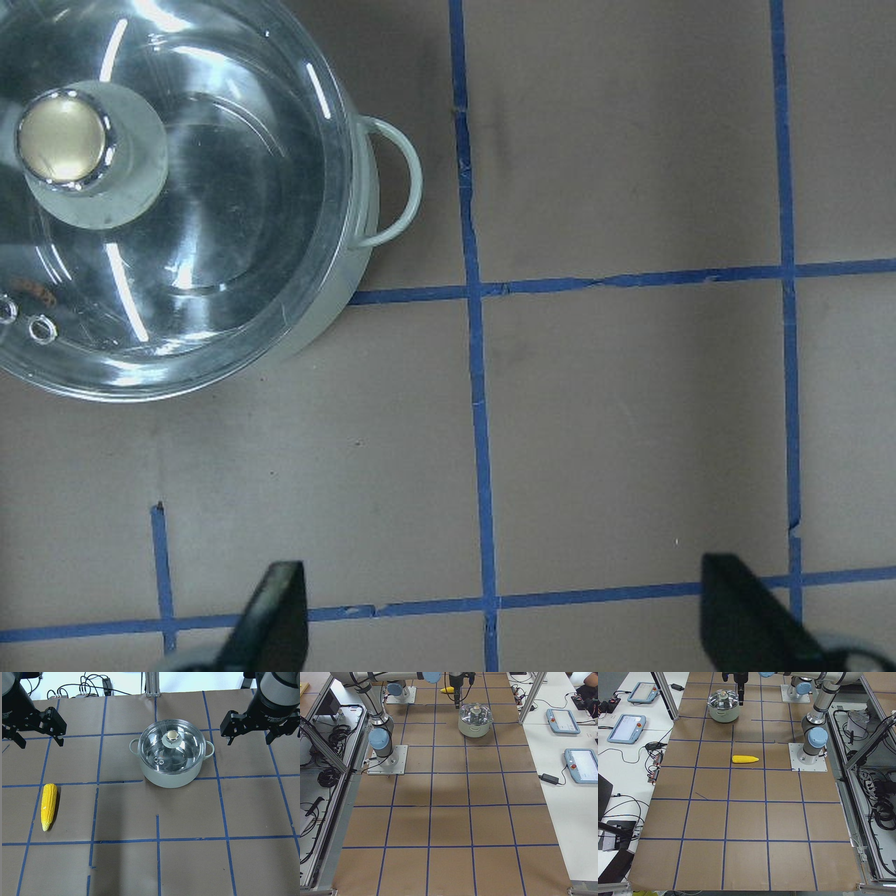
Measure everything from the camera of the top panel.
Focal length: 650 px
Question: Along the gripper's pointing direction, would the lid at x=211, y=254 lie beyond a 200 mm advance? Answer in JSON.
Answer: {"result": true}

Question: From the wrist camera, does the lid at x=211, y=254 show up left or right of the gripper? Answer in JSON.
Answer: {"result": "left"}

